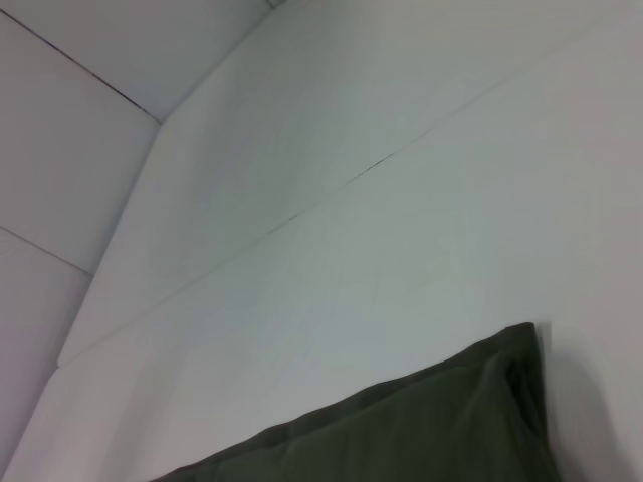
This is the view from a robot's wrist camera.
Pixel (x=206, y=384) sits 55 centimetres from the camera.
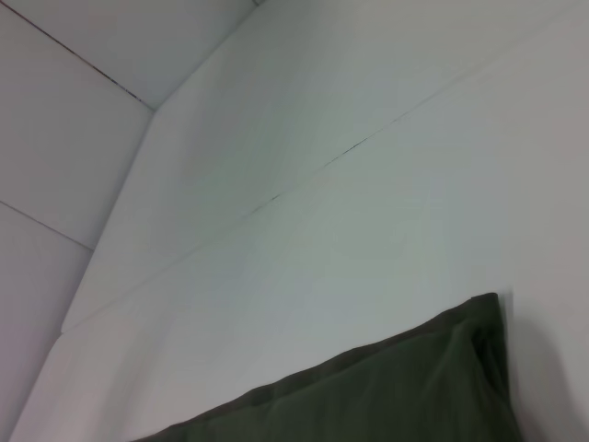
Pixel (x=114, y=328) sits 78 centimetres from the camera.
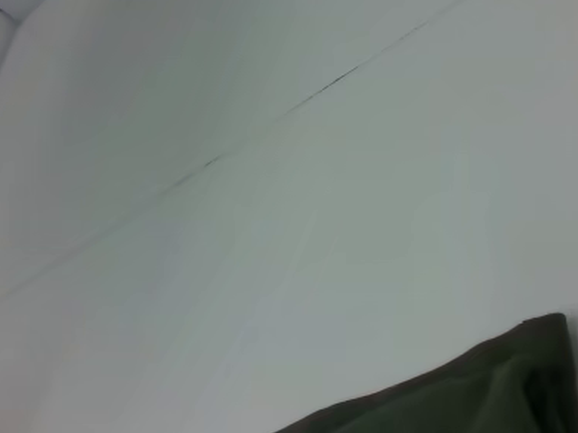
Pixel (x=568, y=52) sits 39 centimetres from the camera.
